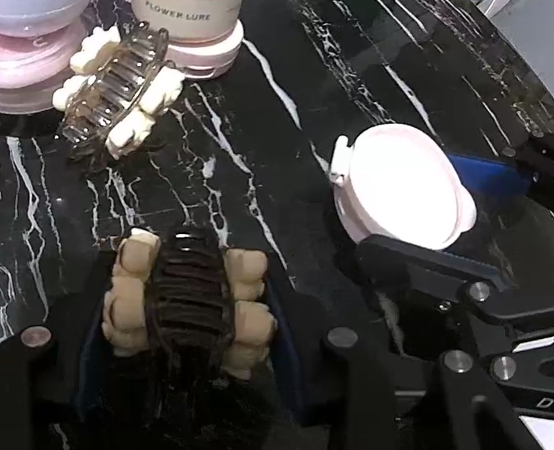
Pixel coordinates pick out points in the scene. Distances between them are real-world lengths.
distance the spot at (76, 349) to the spot at (494, 110) ... 33 cm
true distance the spot at (53, 8) to the spot at (229, 16) ... 8 cm
measured distance the spot at (362, 304) to the spot at (146, 253) ... 10 cm
farther target (the spot at (76, 349), the spot at (53, 8)) ... the spot at (53, 8)
nearer to lens (the spot at (146, 253) / the spot at (229, 16)) ... the spot at (146, 253)
farthest of the spot at (174, 150) and the spot at (494, 110) ... the spot at (494, 110)
